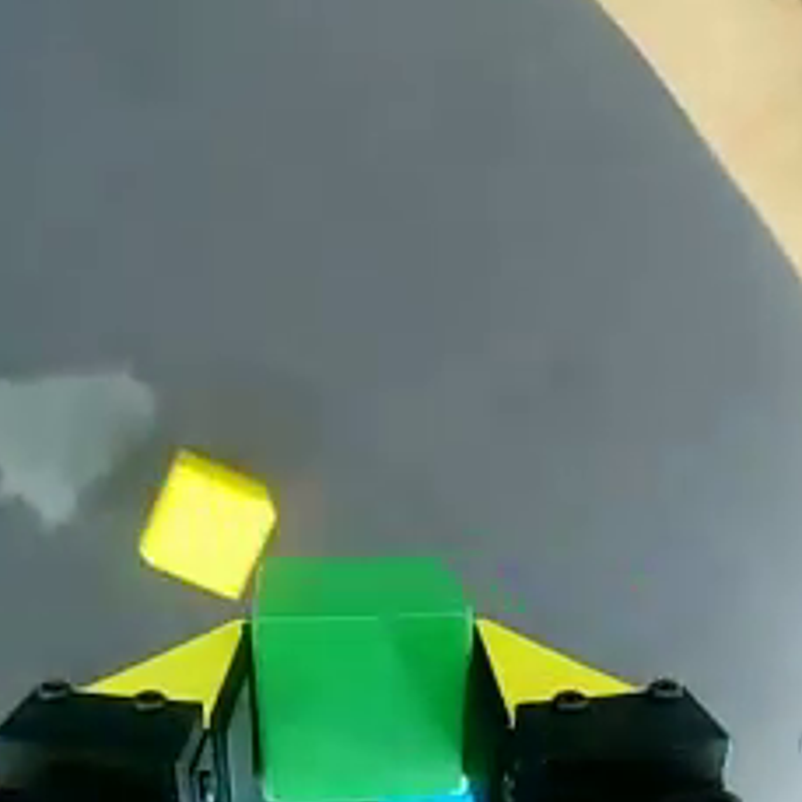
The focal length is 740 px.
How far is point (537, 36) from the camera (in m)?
0.250
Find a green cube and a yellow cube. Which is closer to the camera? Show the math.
Green cube: pixel (358, 642), depth ≈ 9.7 cm
Yellow cube: pixel (211, 520), depth ≈ 20.2 cm
Depths: 9.7 < 20.2
Closer to the camera: green cube
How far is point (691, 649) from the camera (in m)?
0.267
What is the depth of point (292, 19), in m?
0.233
